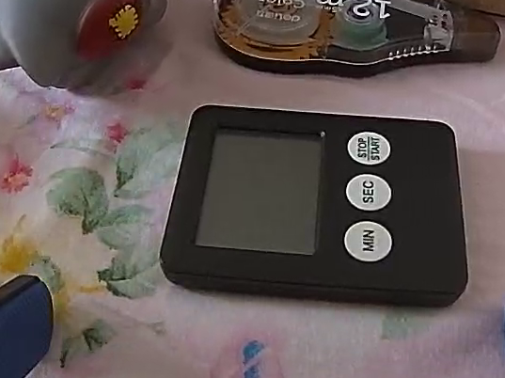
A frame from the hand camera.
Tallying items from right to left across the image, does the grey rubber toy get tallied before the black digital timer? no
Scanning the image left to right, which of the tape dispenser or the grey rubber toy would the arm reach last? the tape dispenser
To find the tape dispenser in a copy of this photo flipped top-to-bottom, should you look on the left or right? right
